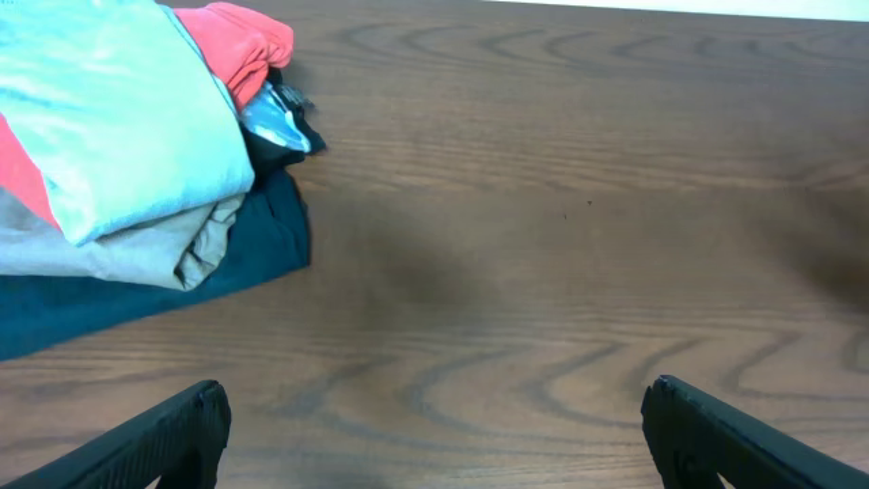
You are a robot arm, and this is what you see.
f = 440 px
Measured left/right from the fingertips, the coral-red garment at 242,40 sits 17.9 cm to the left.
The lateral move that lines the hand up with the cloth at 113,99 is 23.7 cm to the left.
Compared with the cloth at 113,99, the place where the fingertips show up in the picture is lower.
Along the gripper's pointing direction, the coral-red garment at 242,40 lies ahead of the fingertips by 37.1 cm.
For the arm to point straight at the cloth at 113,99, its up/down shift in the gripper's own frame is 2.7 cm up.
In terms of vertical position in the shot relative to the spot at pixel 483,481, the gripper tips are further up.
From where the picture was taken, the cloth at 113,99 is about 31.9 cm away.
